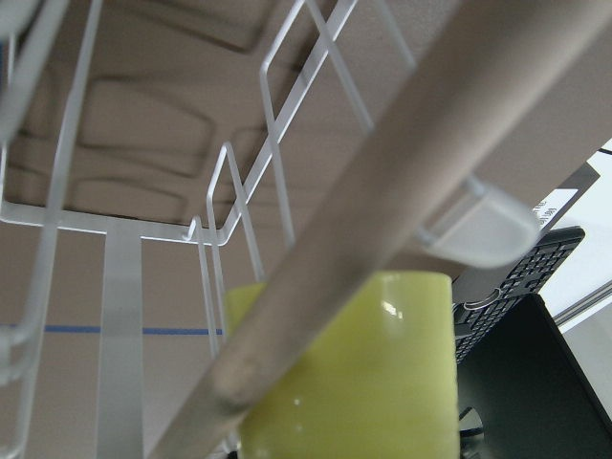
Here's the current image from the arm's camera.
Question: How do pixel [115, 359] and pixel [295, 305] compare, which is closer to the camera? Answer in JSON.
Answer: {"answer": "pixel [295, 305]"}

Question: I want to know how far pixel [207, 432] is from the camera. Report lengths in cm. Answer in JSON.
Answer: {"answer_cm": 10.2}

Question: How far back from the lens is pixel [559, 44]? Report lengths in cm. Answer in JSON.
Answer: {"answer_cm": 4.2}

